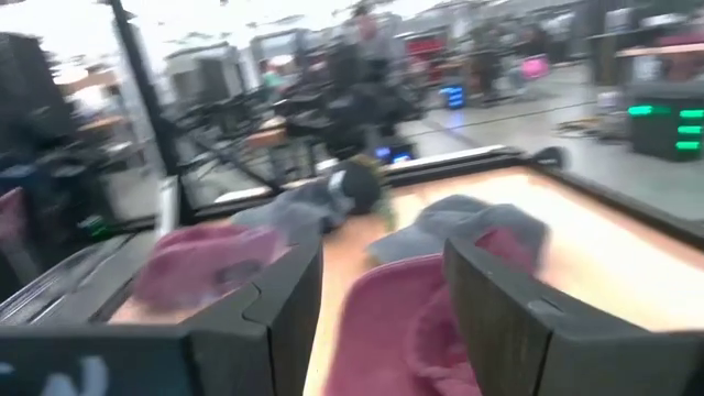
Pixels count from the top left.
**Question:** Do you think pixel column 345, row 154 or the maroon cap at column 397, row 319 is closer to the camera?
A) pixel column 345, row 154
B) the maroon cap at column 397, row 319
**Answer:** B) the maroon cap at column 397, row 319

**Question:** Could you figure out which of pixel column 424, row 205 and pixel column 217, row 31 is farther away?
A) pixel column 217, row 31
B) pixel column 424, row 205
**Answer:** A) pixel column 217, row 31

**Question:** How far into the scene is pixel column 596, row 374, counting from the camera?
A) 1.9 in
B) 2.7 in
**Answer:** A) 1.9 in

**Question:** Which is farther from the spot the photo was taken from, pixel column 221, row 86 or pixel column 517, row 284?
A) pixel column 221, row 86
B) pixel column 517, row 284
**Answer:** A) pixel column 221, row 86

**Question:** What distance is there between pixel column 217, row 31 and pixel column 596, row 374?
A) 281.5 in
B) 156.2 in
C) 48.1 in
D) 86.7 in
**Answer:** B) 156.2 in

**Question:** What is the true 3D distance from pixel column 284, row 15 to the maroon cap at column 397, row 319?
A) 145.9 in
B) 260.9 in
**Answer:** A) 145.9 in

